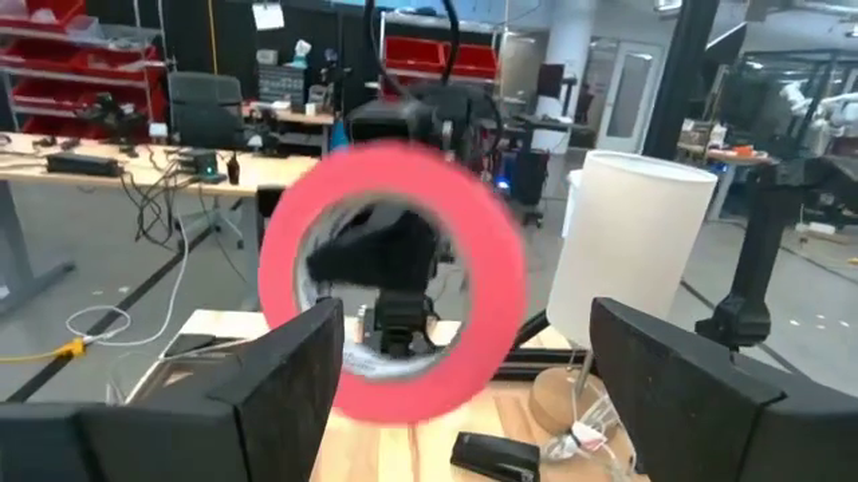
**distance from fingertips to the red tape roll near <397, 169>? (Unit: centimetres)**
about 8.4 centimetres

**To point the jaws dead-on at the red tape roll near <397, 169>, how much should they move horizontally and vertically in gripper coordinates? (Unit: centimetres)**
left by 2.4 centimetres; up by 2.4 centimetres

